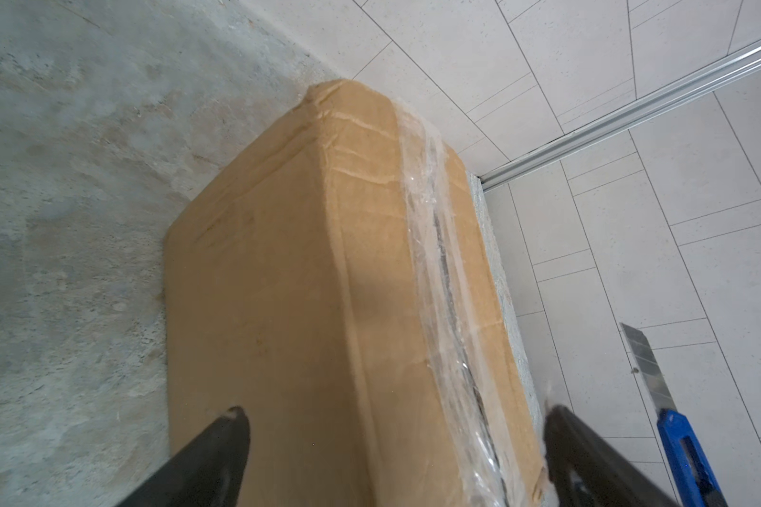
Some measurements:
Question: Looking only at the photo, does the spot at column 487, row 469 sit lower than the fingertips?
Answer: yes

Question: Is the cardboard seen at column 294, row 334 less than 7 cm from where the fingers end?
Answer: yes

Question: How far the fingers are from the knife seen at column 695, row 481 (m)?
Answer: approx. 0.224 m

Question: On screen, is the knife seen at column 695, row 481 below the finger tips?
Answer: yes

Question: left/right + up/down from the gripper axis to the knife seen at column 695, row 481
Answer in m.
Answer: right: 0.183 m; down: 0.120 m

